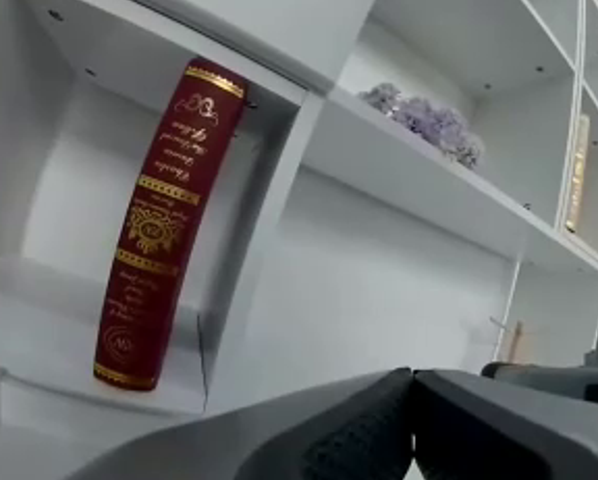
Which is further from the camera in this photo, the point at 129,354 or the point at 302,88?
the point at 302,88

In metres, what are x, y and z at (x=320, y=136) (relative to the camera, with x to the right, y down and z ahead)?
(0.020, -0.111, 0.330)

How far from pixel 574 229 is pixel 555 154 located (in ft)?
0.432

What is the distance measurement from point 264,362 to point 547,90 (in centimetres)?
68.8

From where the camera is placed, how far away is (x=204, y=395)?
235 mm

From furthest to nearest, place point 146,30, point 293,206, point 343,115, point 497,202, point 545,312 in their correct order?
point 545,312, point 293,206, point 497,202, point 343,115, point 146,30

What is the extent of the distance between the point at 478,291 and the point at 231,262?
609mm

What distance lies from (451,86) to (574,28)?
28.7 cm

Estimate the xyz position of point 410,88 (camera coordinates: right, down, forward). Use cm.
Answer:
(19.5, -28.8, 52.3)

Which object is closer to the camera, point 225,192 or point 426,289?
point 225,192

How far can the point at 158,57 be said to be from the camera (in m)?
0.235

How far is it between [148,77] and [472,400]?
0.353 meters

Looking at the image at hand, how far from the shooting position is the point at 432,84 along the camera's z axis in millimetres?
538

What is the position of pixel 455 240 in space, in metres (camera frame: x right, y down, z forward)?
(0.329, 0.003, 0.608)

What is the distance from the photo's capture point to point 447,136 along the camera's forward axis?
0.278 metres

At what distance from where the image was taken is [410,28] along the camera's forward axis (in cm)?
47.3

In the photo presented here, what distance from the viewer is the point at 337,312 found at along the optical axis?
1.746ft

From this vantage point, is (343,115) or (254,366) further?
(254,366)

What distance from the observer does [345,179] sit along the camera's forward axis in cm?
48.5

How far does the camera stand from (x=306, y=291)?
1.680 feet

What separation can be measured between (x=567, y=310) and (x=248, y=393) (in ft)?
2.224

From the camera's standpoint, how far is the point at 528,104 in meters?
0.446

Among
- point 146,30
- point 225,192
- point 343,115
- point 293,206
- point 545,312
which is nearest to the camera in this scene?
point 146,30
